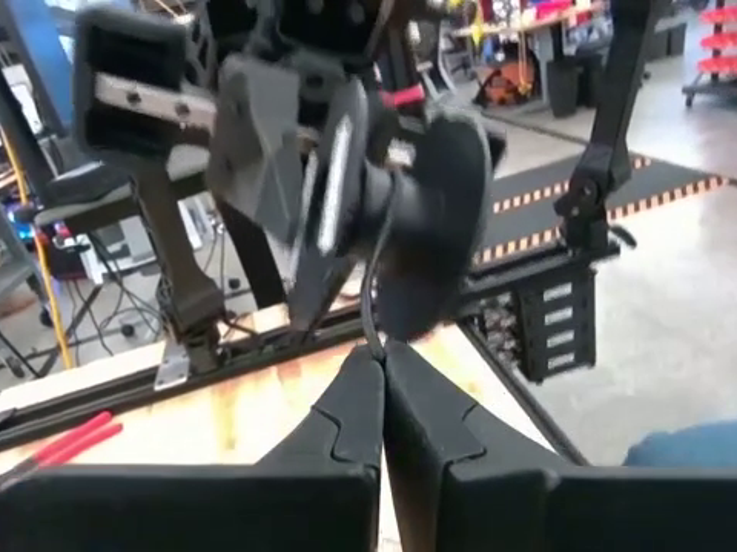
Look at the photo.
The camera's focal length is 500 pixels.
Q1. Guess how far the spot at x=410, y=451 is from the lens.
A: 0.077 m
B: 0.148 m
A1. A

Q2. how far away is the spot at x=459, y=307 from the camera in this shot
A: 0.766 m
B: 1.432 m
A2. A

Q3. Please compute the straight-line distance between the spot at x=553, y=92 and the spot at x=165, y=397.
A: 4.443 m
B: 12.303 m
C: 20.472 m
D: 7.394 m
A3. A

Q4. distance camera the spot at x=553, y=92
A: 8.437 m
B: 4.356 m
A4. B

Q5. Compute the depth of the spot at x=165, y=397 in camera coordinates.
A: 0.495 m
B: 0.732 m
C: 1.600 m
D: 1.082 m
A5. B

Q6. is the spot at x=573, y=138 more distant from the lens than the spot at x=525, y=318
A: Yes
B: No
A6. A

